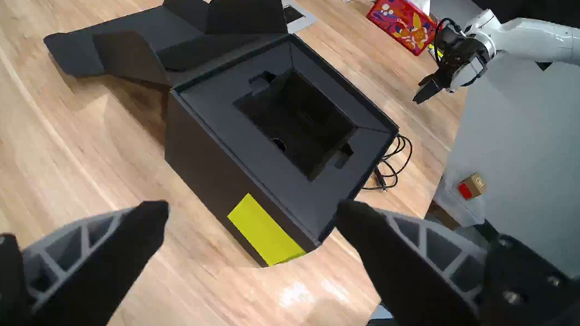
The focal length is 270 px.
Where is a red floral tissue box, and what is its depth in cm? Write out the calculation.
Position in the image: (393, 13)
Edges: (392, 36), (415, 6)
Size in the image = sqrt((415 - 392)^2 + (36 - 6)^2) = 38 px
Real size ≈ 11.9 cm
Depth = focal length * real size / size in the image = 270 * 11.9 / 38 = 84.6 cm
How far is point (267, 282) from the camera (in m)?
0.342
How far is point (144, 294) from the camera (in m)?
0.290
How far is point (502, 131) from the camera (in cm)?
120.6
